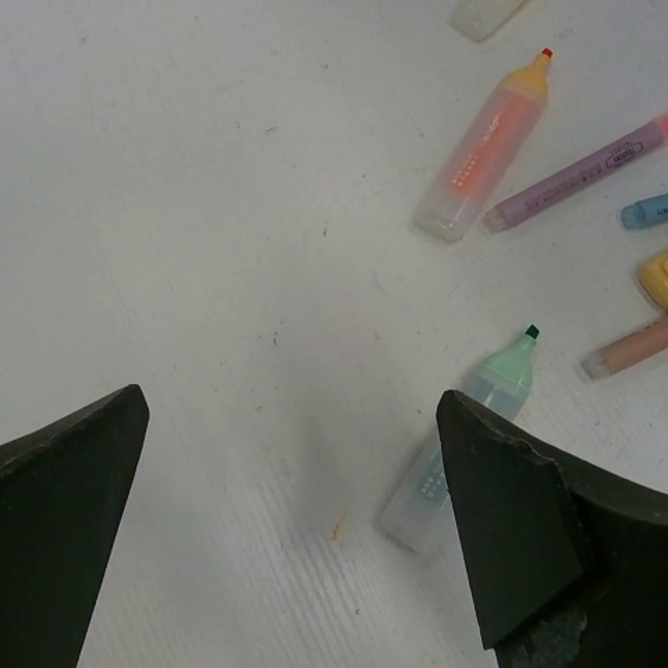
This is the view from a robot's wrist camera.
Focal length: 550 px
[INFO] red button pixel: red button not visible
[INFO] the orange-pink marker depth: 24.4 cm
[INFO] jaw tip to the thin purple pen distance: 18.8 cm
[INFO] teal marker position in the image: (422, 493)
